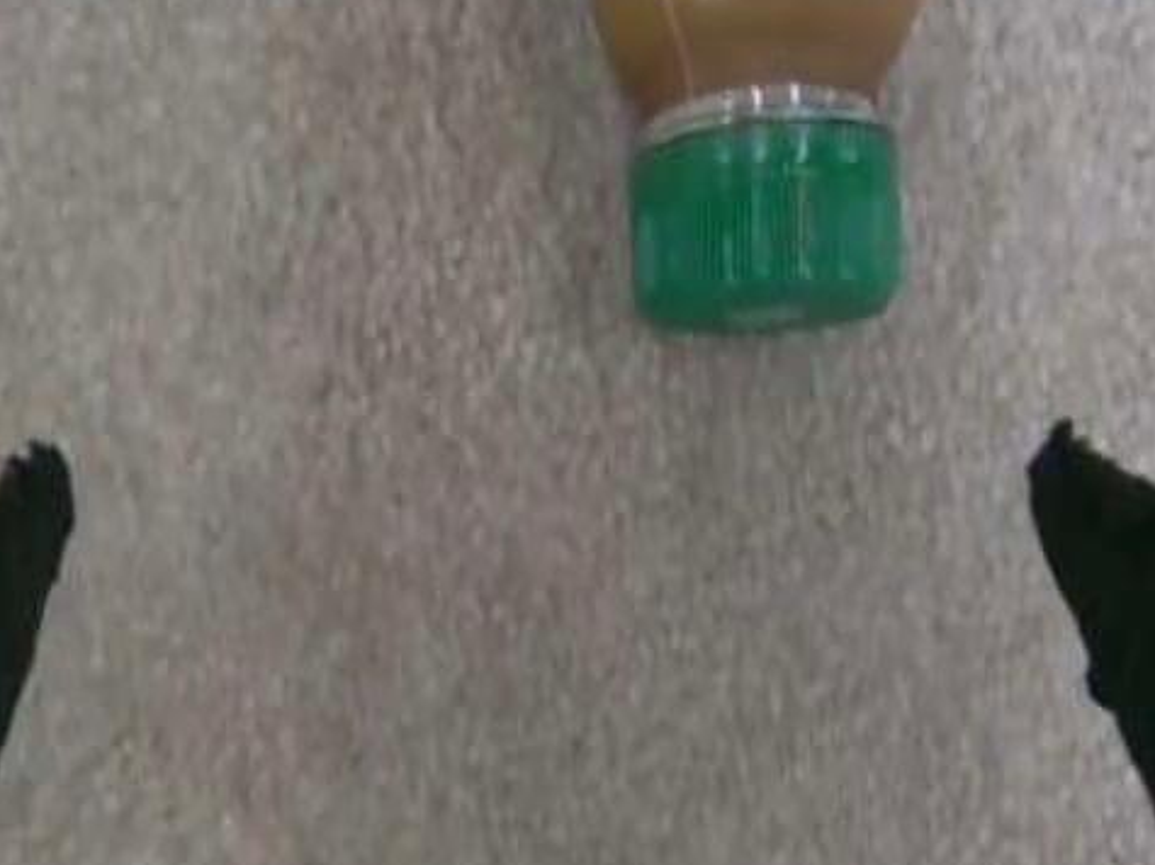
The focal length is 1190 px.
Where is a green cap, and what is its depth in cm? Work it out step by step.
Location: (764, 217)
Edge pixels: (632, 230), (899, 220)
Apparent size = √((899 − 632)² + (230 − 220)²) = 267 px
True size ≈ 3.8 cm
Distance = focal length × true size / apparent size = 1190 × 3.8 / 267 = 16.9 cm
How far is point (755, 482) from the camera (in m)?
0.208
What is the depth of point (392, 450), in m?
0.213
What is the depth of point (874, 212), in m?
0.170
